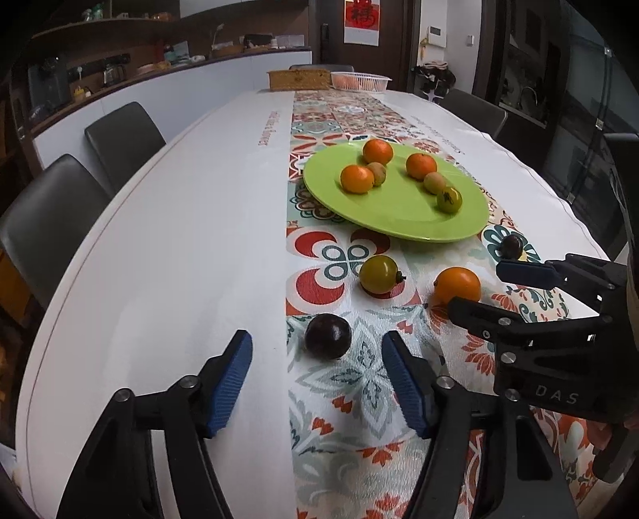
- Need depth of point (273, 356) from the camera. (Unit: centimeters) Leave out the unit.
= 14.9
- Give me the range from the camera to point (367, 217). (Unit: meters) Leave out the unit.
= 0.208
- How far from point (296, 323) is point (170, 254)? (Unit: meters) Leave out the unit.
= 0.145
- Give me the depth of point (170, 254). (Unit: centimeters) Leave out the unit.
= 20.9
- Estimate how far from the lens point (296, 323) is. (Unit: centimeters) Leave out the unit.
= 16.4
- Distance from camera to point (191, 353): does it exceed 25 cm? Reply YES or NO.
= NO
